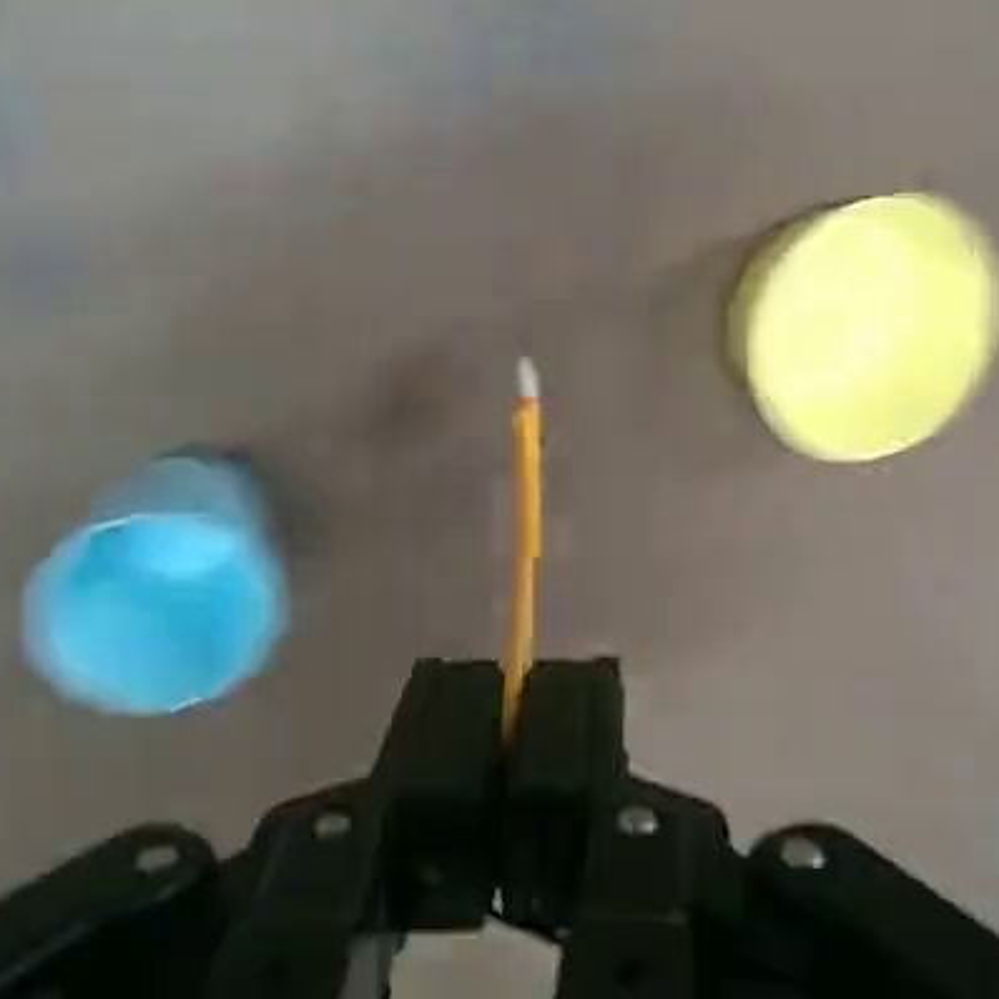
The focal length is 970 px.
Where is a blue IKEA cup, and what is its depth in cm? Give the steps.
Location: (154, 611)
Endpoints: (119, 483), (181, 708)
Size in the image = √((181 − 119)² + (708 − 483)²) = 233 px
Physical size ≈ 8.6 cm
Depth = focal length × physical size / size in the image = 970 × 8.6 / 233 = 35.8 cm
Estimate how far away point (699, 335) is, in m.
0.447
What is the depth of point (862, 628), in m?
0.533
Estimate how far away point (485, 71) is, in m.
0.384
